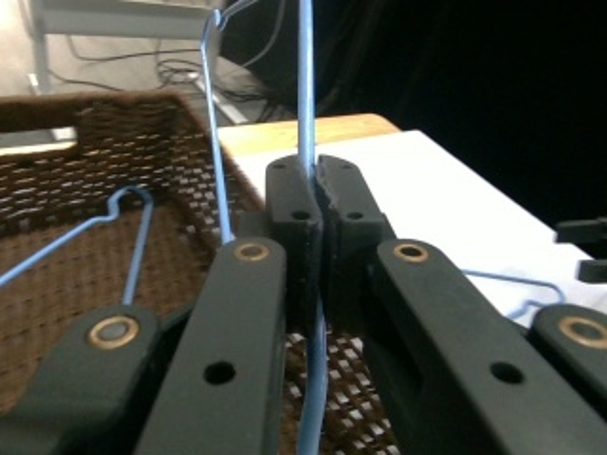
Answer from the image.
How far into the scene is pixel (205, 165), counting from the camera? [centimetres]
The depth is 34.8 cm.
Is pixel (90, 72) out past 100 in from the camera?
Nope
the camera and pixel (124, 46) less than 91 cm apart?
Nope
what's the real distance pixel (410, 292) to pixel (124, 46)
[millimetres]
They're about 2455 mm apart.
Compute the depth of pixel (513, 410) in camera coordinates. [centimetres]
Around 4.9 cm.
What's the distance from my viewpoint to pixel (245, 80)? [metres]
About 2.210 m.
